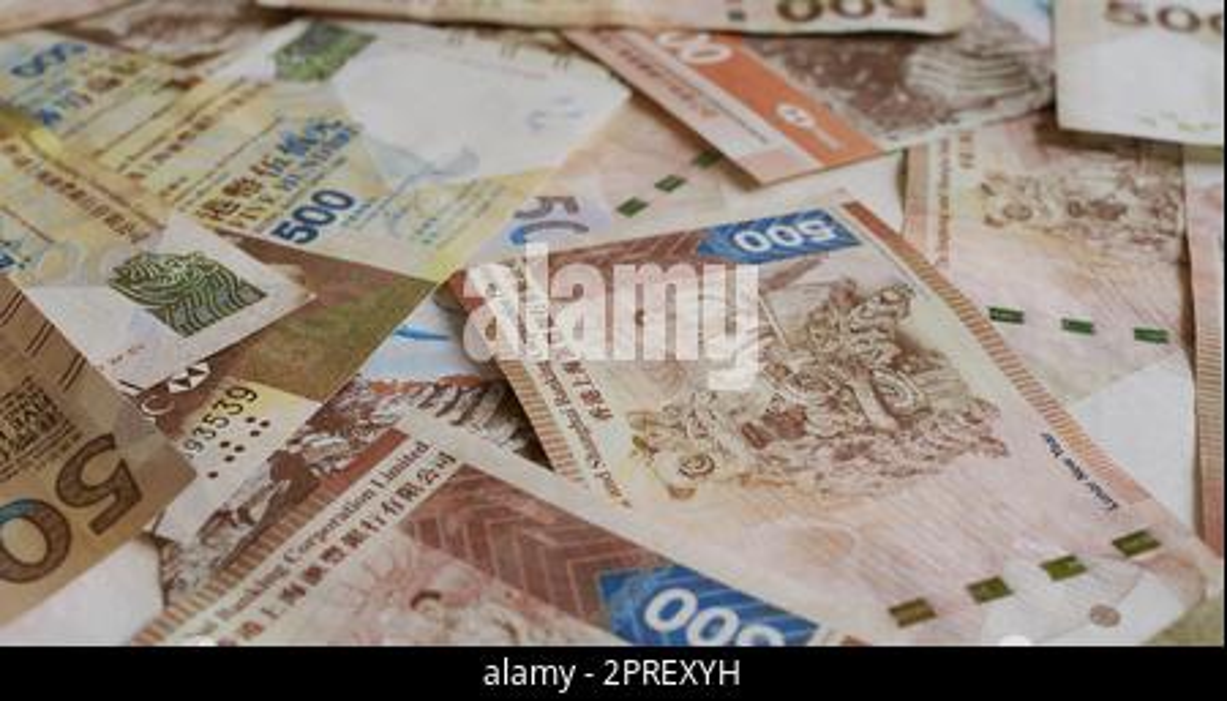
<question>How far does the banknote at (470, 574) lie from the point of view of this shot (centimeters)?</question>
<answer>33.3 cm</answer>
